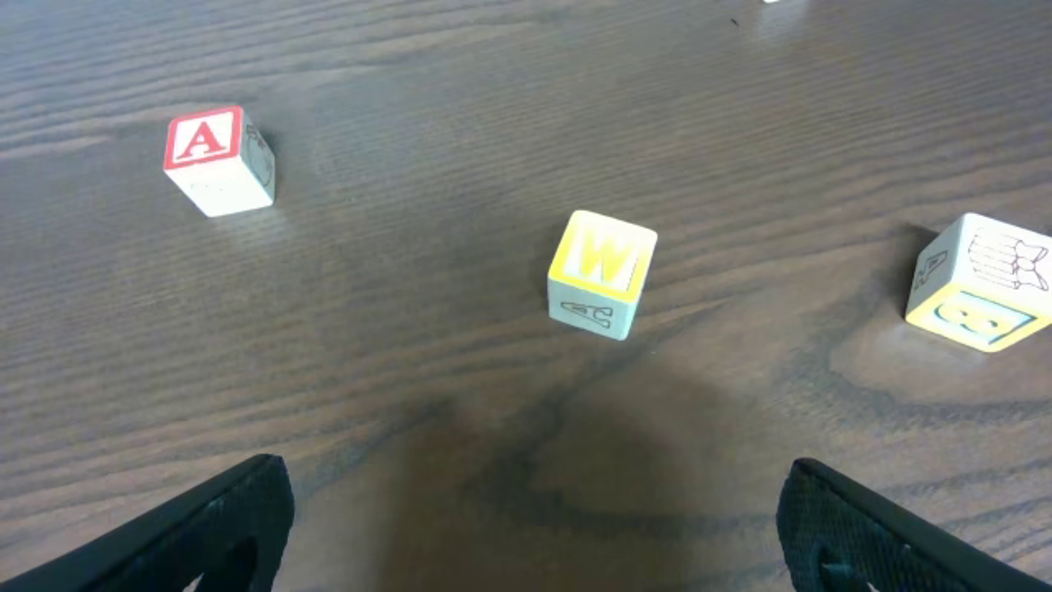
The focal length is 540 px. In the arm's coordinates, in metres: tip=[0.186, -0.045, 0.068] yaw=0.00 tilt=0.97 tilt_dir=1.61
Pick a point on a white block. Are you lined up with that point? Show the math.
White block: at (980, 296)
Spot straight below the gripper: (539, 532)
Gap right in the picture ≈ 0.140 m
Gap up in the picture ≈ 0.065 m
Picture right, in the arm's axes = (cos(yaw), sin(yaw)) = (cos(0.00), sin(0.00)) = (1.000, 0.000)
Picture up, in the arm's axes = (-sin(yaw), cos(yaw)) = (0.000, 1.000)
Move = gap right × picture right + gap up × picture up = 0.140 × (1.000, 0.000) + 0.065 × (0.000, 1.000) = (0.140, 0.065) m
Goal = tip + move = (0.186, -0.045) + (0.140, 0.065) = (0.326, 0.020) m
Length of the move = √(0.140² + 0.065²) = 0.154 m
Lined up (within 0.02 m)? 0.154 ≥ 0.02, so no
